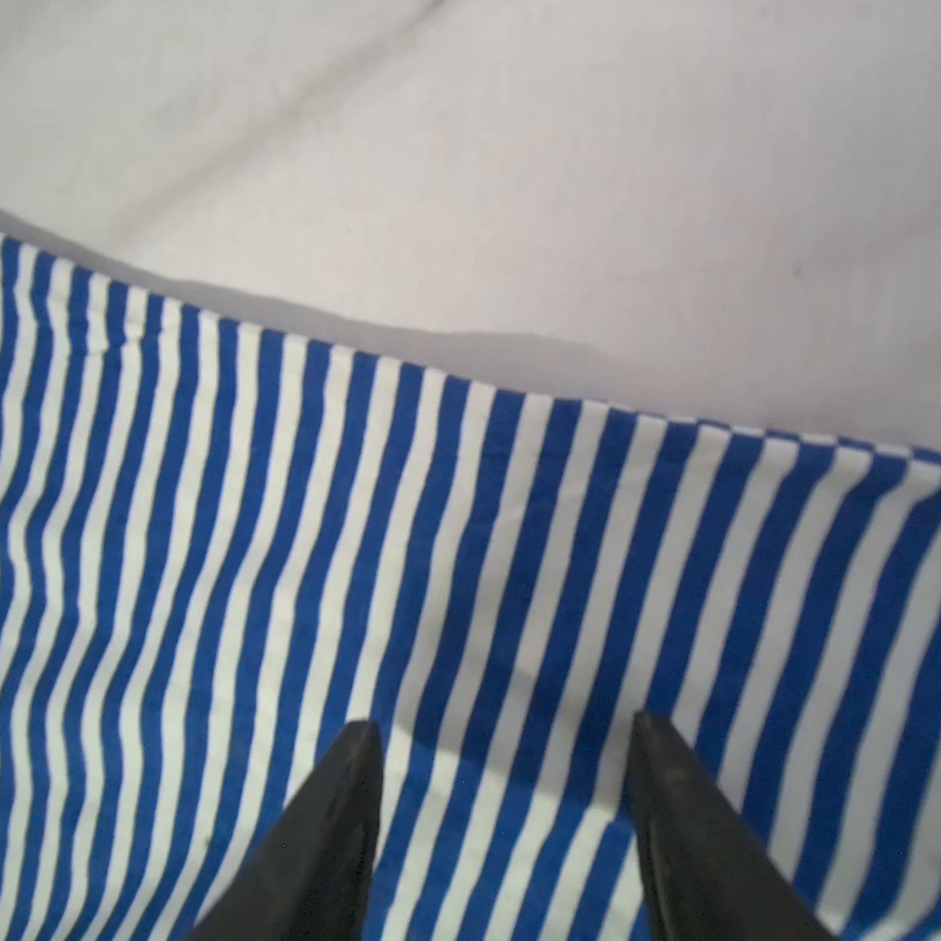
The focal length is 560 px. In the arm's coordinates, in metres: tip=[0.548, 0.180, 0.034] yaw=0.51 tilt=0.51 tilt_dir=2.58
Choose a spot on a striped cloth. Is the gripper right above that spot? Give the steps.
Striped cloth: at (107, 535)
Spot straight below the gripper: (505, 721)
Gap right in the image ≈ -0.088 m
Gap up in the image ≈ 0.029 m
Image right, in the arm's axes = (cos(yaw), sin(yaw)) = (cos(0.51), sin(0.51)) = (0.873, 0.488)
Image up, in the arm's axes = (-sin(yaw), cos(yaw)) = (-0.488, 0.873)
Move = gap right × image right + gap up × image up = -0.088 × (0.873, 0.488) + 0.029 × (-0.488, 0.873) = (-0.091, -0.018) m
Goal = tip + move = (0.548, 0.180) + (-0.091, -0.018) = (0.457, 0.162) m
Distance to move = √((-0.091)² + (-0.018)²) = 0.093 m
Lined up (within 0.02 m)? 0.093 ≥ 0.02, so no
